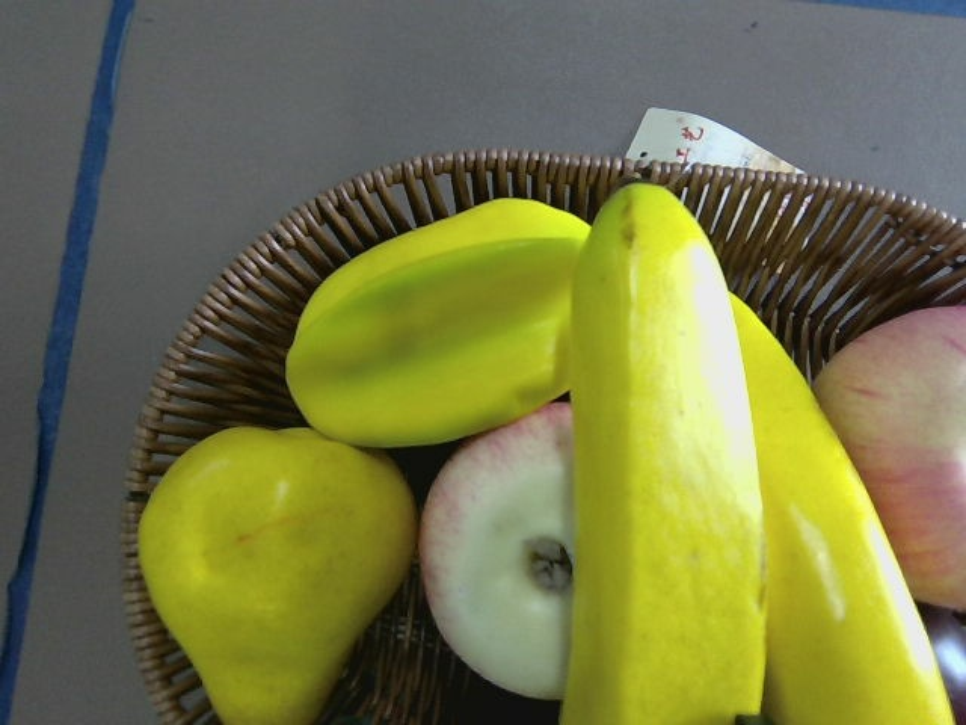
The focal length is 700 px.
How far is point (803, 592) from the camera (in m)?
0.152
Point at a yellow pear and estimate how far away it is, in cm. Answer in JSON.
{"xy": [276, 536], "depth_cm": 17.0}
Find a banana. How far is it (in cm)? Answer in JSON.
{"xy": [669, 597], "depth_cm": 13.4}
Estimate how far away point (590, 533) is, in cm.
14.5
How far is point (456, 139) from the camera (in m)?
0.264
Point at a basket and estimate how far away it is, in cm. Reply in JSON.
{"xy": [830, 257], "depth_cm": 22.8}
